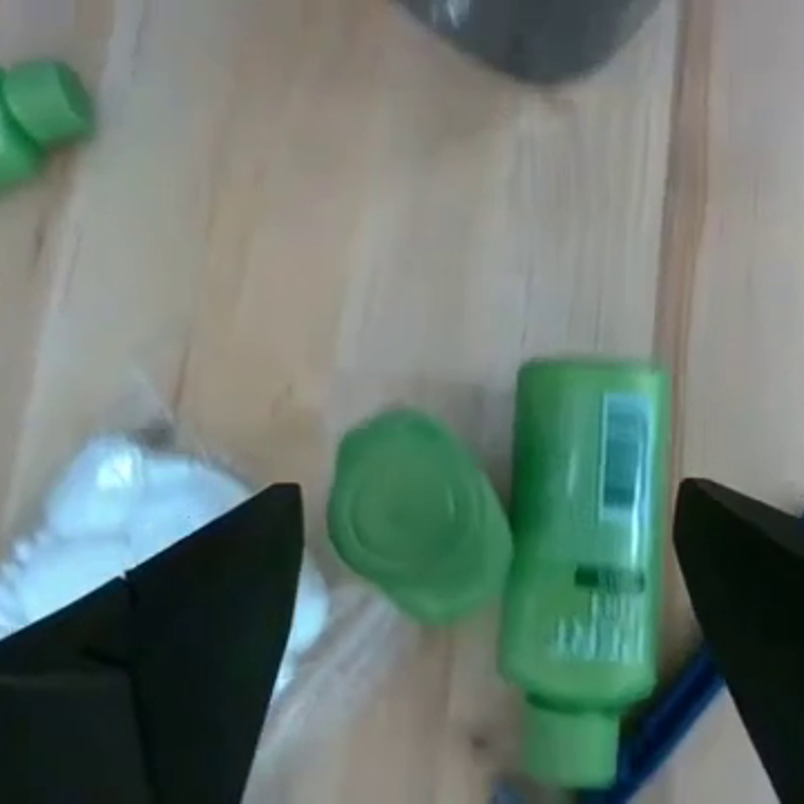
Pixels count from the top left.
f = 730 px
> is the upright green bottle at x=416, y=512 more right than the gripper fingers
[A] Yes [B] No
[B]
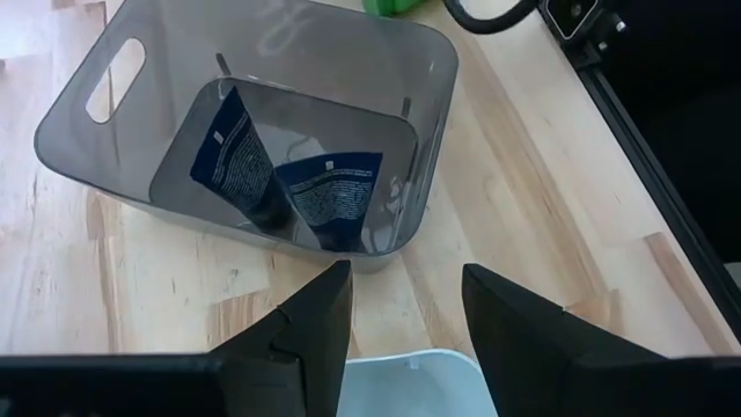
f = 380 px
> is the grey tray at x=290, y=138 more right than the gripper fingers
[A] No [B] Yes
[A]
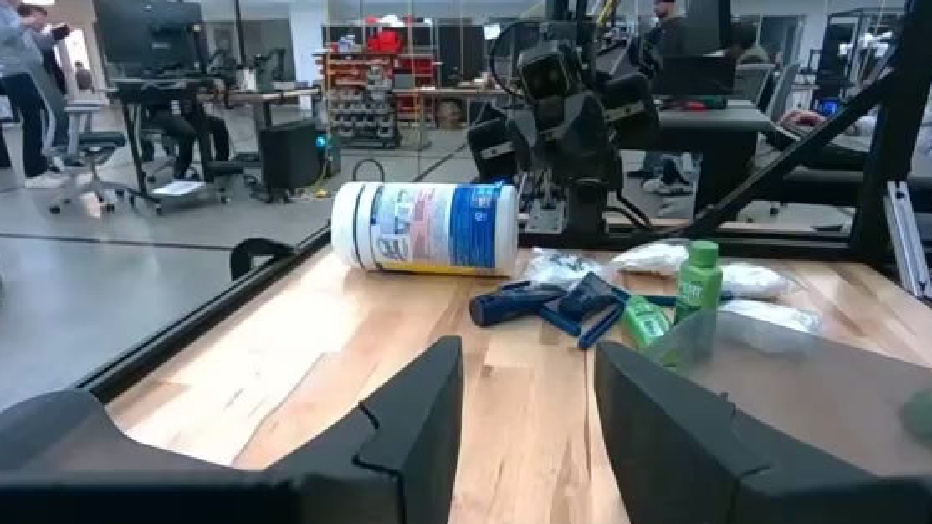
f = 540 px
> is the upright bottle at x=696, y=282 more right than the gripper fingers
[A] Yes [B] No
[A]
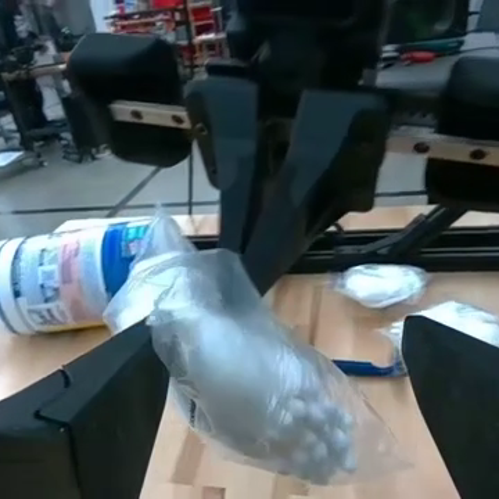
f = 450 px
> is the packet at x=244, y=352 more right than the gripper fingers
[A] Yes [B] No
[B]
